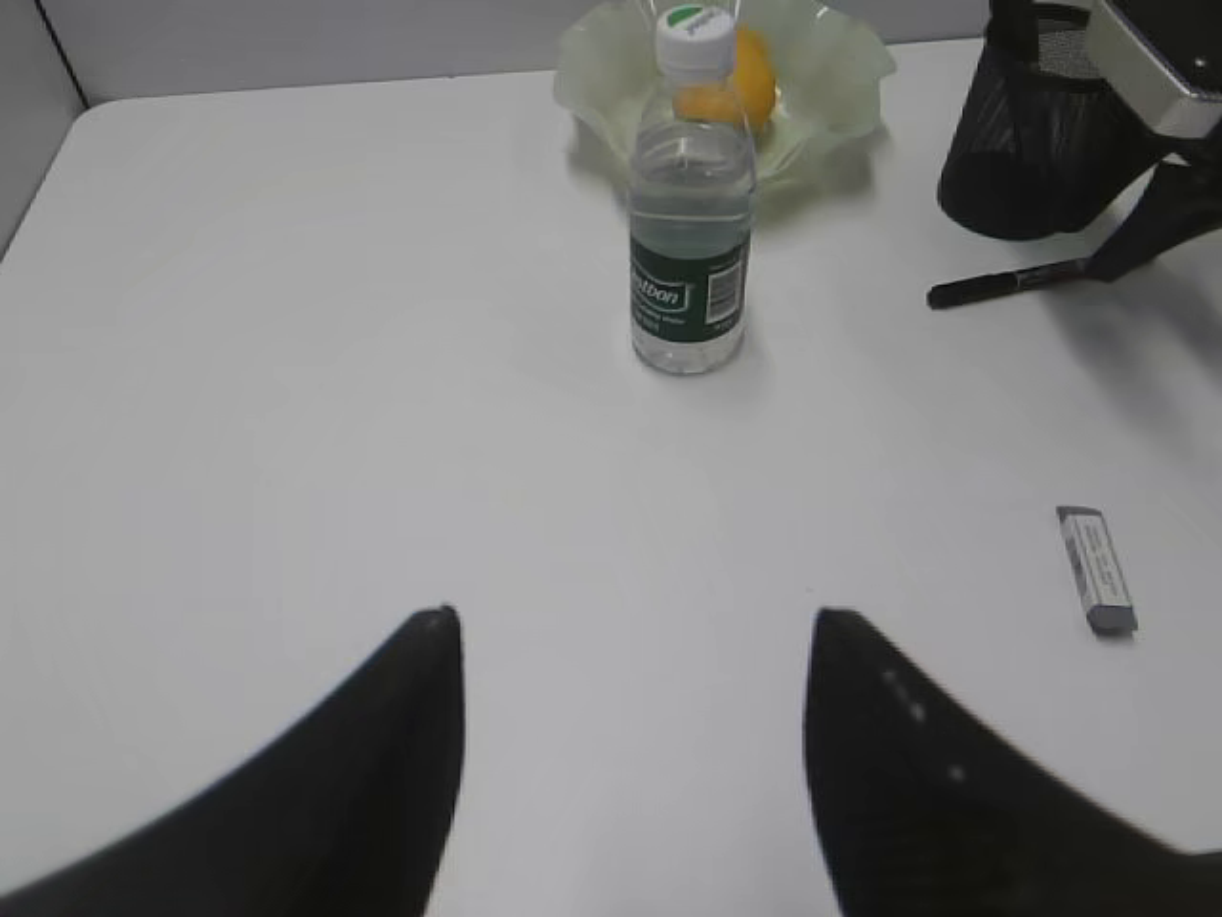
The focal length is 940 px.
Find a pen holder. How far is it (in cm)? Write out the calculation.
Location: (1051, 144)
Opposite edges: (983, 54), (1079, 228)
Span in the image = √((1079 − 983)² + (228 − 54)²) = 199 px
Physical span ≈ 11.5 cm
Distance = focal length × physical span ÷ span in the image = 940 × 11.5 ÷ 199 = 54.3 cm
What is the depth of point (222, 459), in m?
0.446
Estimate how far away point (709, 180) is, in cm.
40.0
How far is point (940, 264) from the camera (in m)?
0.530
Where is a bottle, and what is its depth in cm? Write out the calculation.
Location: (694, 153)
Opposite edges: (631, 186), (753, 193)
Span in the image = √((753 − 631)² + (193 − 186)²) = 122 px
Physical span ≈ 5.3 cm
Distance = focal length × physical span ÷ span in the image = 940 × 5.3 ÷ 122 = 40.8 cm
